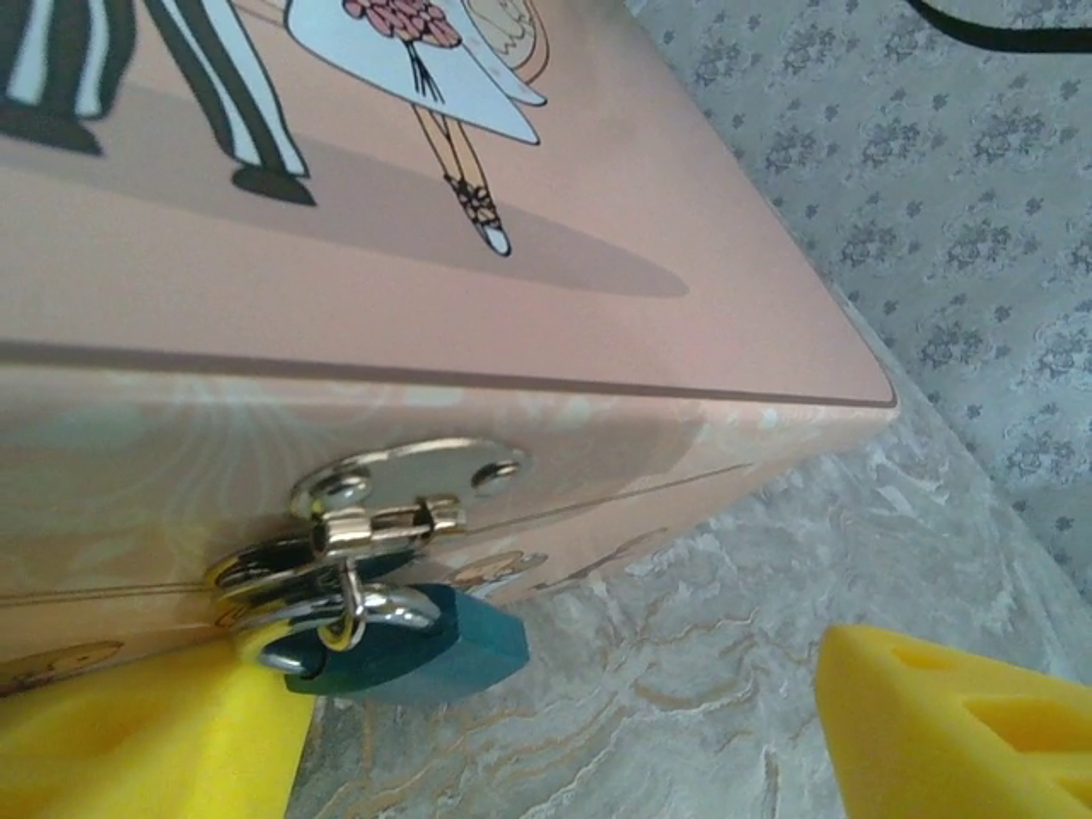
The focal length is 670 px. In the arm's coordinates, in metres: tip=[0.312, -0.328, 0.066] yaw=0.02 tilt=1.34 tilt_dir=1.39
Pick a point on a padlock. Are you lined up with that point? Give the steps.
Padlock: pixel (412, 664)
Going straight down, the gripper lands at: (397, 761)
Gap right in the picture ≈ -0.023 m (measured in the arm's xy plane; from this camera angle, the point appears right of the landing spot)
Gap up in the picture ≈ -0.009 m (measured in the arm's xy plane; from this camera angle, the point appears above the landing spot)
Picture right, in the arm's axes = (cos(yaw), sin(yaw)) = (cos(0.02), sin(0.02)) = (1.000, 0.020)
Picture up, in the arm's axes = (-sin(yaw), cos(yaw)) = (-0.020, 1.000)
Move = gap right × picture right + gap up × picture up = -0.023 × (1.000, 0.020) + (-0.009) × (-0.020, 1.000) = (-0.023, -0.009) m
Goal = tip + move = (0.312, -0.328) + (-0.023, -0.009) = (0.289, -0.337) m
Distance to move = √((-0.023)² + (-0.009)²) = 0.025 m
Lined up (within 0.02 m)? 0.025 ≥ 0.02, so no
